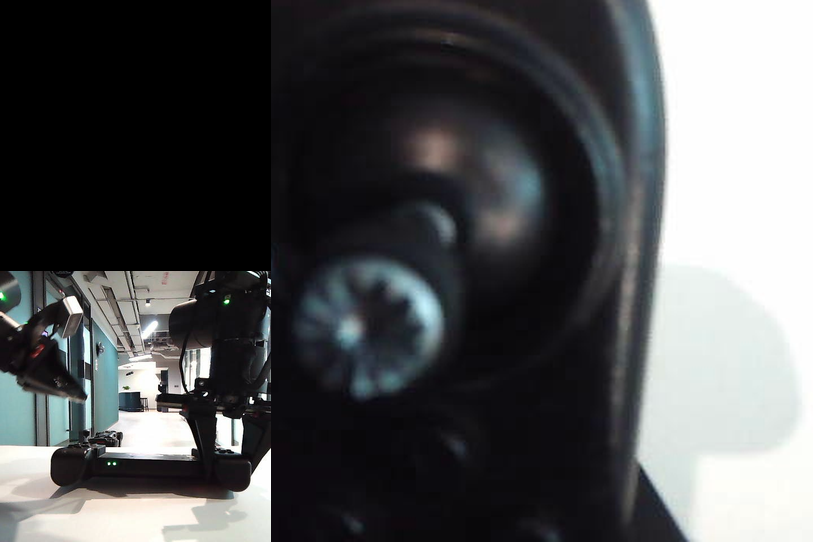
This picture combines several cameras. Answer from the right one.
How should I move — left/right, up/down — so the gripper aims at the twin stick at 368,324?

0.4 centimeters to the left; 4.2 centimeters up

